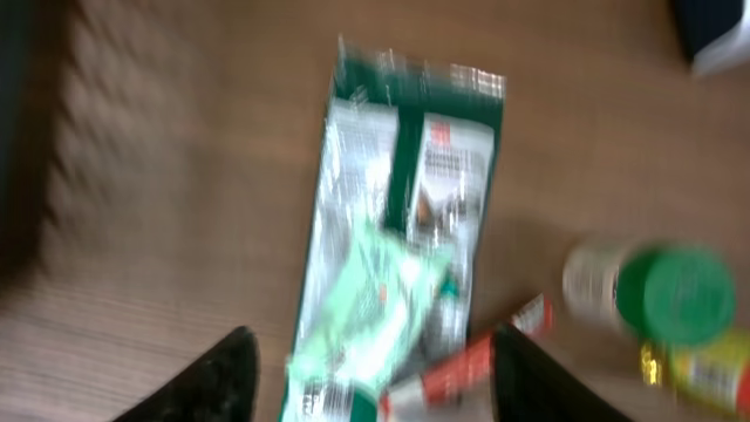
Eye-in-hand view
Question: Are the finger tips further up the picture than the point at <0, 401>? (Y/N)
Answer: Y

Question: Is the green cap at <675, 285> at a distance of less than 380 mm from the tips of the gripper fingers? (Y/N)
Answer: Y

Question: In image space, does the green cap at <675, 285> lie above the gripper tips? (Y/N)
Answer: Y

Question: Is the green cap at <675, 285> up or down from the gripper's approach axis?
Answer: down

